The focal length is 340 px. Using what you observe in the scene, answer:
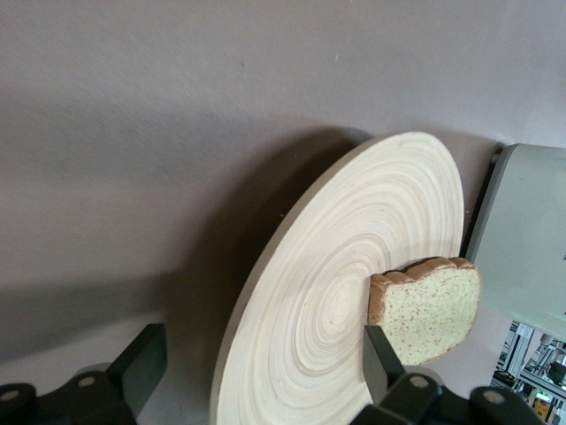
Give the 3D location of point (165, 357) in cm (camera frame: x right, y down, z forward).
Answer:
(-5.4, 6.3, 15.3)

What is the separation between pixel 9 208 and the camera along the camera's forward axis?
13.0 cm

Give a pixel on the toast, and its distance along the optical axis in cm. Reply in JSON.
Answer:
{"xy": [430, 306], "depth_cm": 33.1}

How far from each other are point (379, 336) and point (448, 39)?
30.2 centimetres

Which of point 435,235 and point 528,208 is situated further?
point 528,208

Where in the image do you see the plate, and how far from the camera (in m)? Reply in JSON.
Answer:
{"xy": [371, 230], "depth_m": 0.269}

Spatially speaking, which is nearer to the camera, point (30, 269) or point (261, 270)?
point (30, 269)

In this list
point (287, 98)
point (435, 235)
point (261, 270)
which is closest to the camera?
point (261, 270)

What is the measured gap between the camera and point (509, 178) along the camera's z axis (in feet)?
1.509

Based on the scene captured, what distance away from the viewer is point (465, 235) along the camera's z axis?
497 millimetres

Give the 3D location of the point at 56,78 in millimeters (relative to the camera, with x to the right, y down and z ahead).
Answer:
(-87, -52, 128)

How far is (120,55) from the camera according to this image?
0.461ft

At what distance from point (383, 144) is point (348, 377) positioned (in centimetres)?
21.8

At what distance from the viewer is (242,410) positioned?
8.15 inches

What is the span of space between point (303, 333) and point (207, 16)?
8.07 inches

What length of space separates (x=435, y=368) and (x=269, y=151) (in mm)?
562

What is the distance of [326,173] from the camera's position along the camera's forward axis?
206 millimetres

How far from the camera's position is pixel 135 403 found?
0.400ft

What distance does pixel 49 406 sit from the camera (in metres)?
0.101
